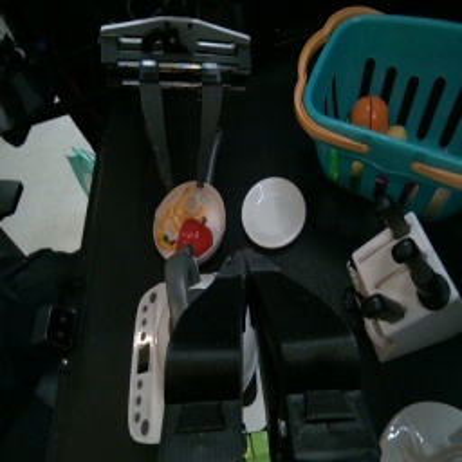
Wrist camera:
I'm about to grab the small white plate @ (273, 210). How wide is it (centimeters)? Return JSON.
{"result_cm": 10.0}
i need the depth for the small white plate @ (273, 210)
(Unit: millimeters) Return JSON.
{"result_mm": 461}
